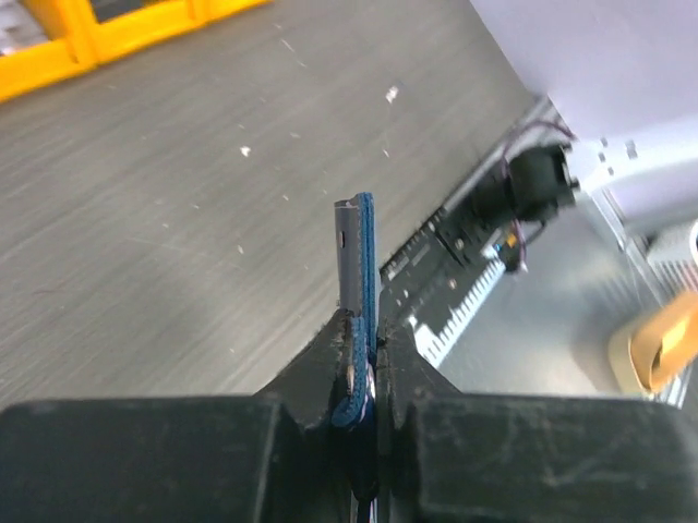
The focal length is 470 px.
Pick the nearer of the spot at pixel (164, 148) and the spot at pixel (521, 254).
The spot at pixel (164, 148)
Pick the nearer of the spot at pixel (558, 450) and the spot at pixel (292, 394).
The spot at pixel (558, 450)
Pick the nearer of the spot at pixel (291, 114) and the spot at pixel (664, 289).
The spot at pixel (291, 114)
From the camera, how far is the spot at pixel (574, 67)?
75.0 centimeters
